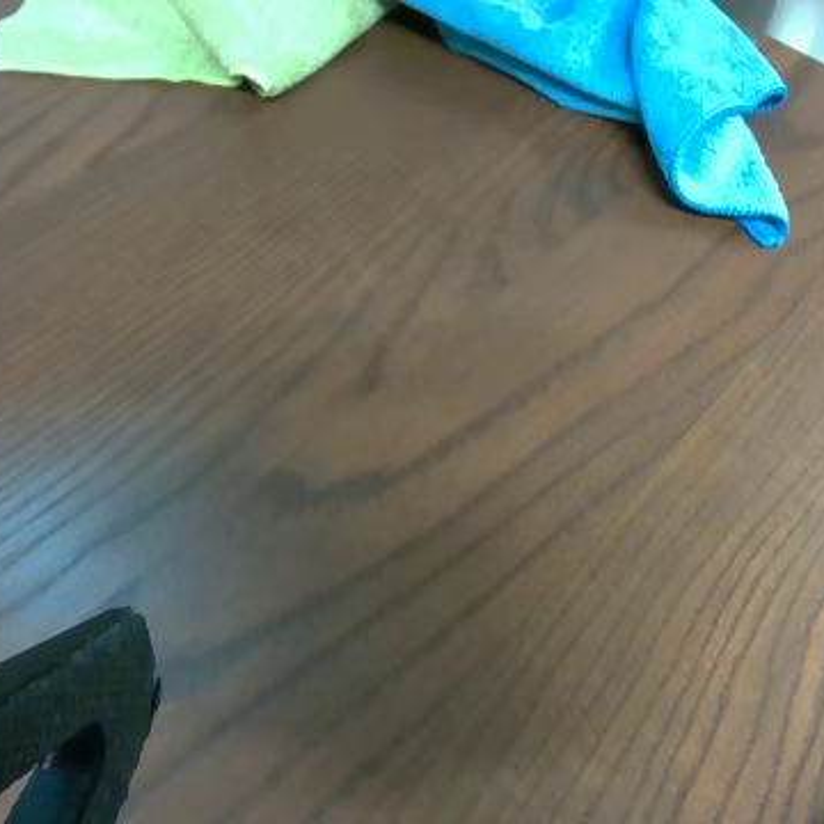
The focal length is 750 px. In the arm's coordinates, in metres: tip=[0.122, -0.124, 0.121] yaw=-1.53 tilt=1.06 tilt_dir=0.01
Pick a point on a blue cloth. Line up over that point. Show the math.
Blue cloth: at (653, 69)
Going straight down, the gripper lands: below the picture
Error right in the picture ≈ 0.071 m
Error up in the picture ≈ 0.303 m
Picture right, in the arm's axes = (cos(yaw), sin(yaw)) = (cos(-1.53), sin(-1.53)) = (0.041, -0.999)
Picture up, in the arm's axes = (-sin(yaw), cos(yaw)) = (0.999, 0.041)
Move = error right × picture right + error up × picture up = 0.071 × (0.041, -0.999) + 0.303 × (0.999, 0.041) = (0.306, -0.059) m
Goal = tip + move = (0.122, -0.124) + (0.306, -0.059) = (0.428, -0.183) m
Length of the move = √(0.306² + (-0.059)²) = 0.312 m
Already lined up (within 0.02 m)? 0.312 ≥ 0.02, so no
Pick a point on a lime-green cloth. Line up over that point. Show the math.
Lime-green cloth: at (184, 35)
Going straight down, the gripper lands: below the picture
Error right in the picture ≈ -0.165 m
Error up in the picture ≈ 0.354 m
Picture right, in the arm's axes = (cos(yaw), sin(yaw)) = (cos(-1.53), sin(-1.53)) = (0.041, -0.999)
Picture up, in the arm's axes = (-sin(yaw), cos(yaw)) = (0.999, 0.041)
Move = error right × picture right + error up × picture up = -0.165 × (0.041, -0.999) + 0.354 × (0.999, 0.041) = (0.347, 0.179) m
Goal = tip + move = (0.122, -0.124) + (0.347, 0.179) = (0.469, 0.055) m
Length of the move = √(0.347² + 0.179²) = 0.390 m
Already lined up (within 0.02 m)? 0.390 ≥ 0.02, so no
